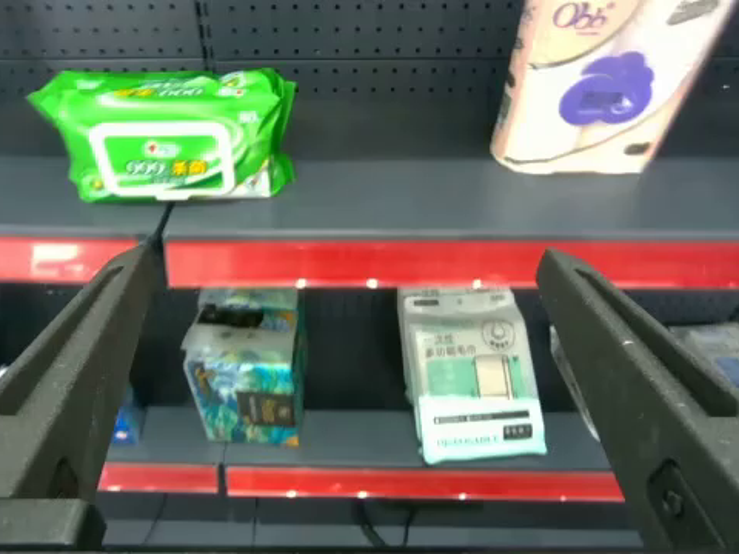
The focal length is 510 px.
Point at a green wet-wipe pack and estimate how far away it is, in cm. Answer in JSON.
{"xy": [163, 136], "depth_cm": 42.8}
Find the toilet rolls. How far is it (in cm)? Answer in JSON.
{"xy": [601, 85], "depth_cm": 44.4}
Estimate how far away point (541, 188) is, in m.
0.493
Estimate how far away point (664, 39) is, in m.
0.418
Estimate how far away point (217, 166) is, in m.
0.447
